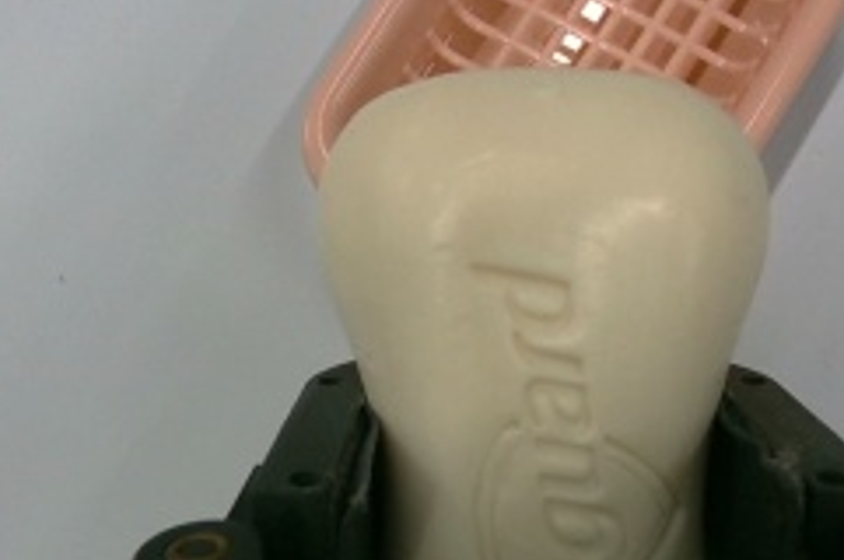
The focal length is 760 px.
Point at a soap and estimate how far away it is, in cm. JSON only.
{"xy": [544, 348], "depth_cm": 7.6}
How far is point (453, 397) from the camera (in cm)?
7.9
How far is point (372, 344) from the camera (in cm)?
8.4
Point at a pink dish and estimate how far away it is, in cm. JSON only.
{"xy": [814, 26], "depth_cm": 16.0}
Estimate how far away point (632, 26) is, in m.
0.18
